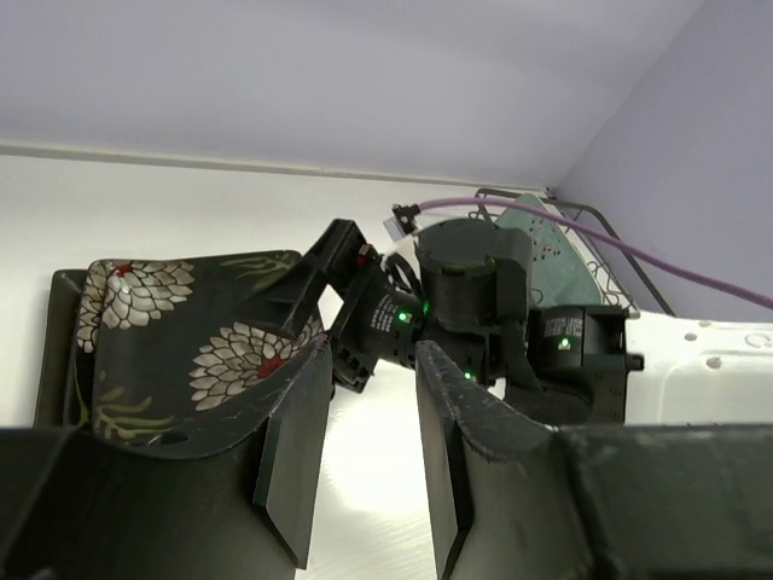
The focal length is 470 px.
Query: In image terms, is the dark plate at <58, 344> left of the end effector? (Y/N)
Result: Y
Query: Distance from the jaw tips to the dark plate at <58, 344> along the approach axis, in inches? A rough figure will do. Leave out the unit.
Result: 5
